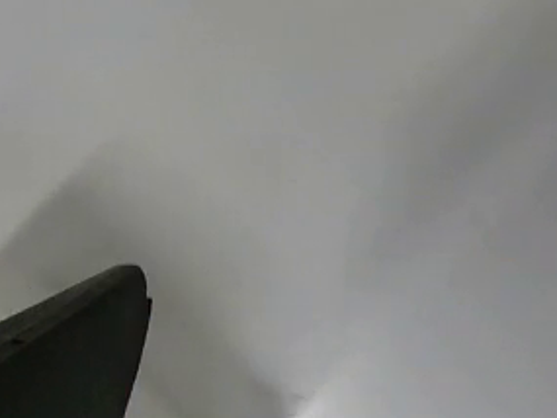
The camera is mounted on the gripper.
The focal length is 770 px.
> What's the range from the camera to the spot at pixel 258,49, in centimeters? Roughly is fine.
~35 cm
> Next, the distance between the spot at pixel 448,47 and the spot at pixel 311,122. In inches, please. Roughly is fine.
~3 in
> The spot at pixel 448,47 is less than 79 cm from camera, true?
Yes
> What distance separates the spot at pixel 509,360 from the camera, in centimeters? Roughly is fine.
~32 cm
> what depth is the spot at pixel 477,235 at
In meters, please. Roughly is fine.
~0.33 m
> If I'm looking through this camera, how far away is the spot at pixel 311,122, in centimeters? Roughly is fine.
~35 cm
